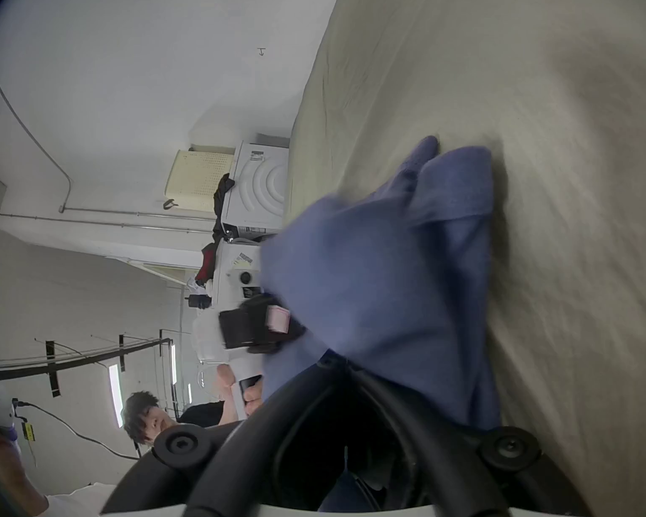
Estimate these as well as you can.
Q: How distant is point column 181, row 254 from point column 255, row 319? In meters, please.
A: 2.28 m
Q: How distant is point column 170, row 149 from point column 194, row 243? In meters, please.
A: 0.87 m
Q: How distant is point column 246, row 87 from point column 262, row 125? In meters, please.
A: 0.32 m
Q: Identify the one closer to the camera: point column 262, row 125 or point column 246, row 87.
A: point column 246, row 87
